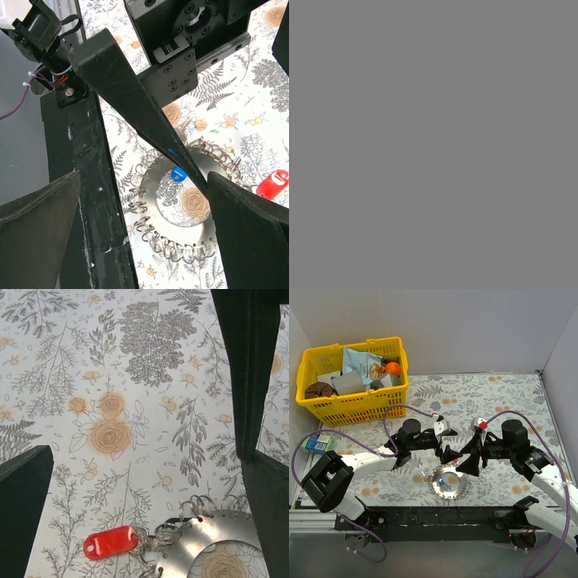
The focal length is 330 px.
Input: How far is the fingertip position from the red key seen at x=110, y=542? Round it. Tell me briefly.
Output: About 0.17 metres.
